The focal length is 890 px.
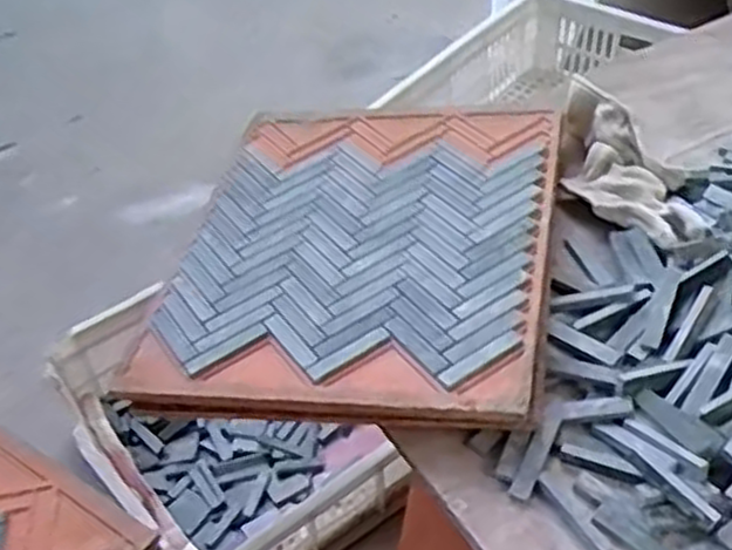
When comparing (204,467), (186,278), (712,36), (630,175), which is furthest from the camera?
(204,467)

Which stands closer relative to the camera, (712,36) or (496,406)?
(496,406)

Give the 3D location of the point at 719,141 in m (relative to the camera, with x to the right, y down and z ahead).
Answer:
(0.329, -0.124, 0.832)

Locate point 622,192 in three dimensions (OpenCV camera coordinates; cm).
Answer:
(21.2, -6.8, 74.1)

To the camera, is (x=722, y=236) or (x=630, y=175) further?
(x=630, y=175)

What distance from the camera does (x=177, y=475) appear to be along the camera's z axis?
1.082 m

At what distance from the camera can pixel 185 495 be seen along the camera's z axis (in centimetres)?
106.7

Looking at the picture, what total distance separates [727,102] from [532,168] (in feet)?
0.873

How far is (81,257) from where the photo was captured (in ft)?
4.379

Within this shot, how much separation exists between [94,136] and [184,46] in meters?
0.226

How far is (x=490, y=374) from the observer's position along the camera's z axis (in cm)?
60.2

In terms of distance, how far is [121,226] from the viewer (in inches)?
53.99

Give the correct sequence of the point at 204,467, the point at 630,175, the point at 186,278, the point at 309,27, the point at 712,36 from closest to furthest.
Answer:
1. the point at 186,278
2. the point at 630,175
3. the point at 712,36
4. the point at 204,467
5. the point at 309,27

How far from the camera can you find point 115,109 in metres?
1.507

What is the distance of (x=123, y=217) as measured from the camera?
4.503ft

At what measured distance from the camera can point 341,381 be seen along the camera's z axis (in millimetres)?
615

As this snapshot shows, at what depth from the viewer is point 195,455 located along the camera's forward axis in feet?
3.595

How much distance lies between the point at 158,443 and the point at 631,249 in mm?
646

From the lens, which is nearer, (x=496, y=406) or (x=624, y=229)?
(x=496, y=406)

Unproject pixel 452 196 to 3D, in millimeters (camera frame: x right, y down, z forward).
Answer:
(71, -64, 733)

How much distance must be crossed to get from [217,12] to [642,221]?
1030 millimetres

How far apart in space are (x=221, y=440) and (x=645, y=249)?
613 mm

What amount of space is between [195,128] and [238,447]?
30.89 inches
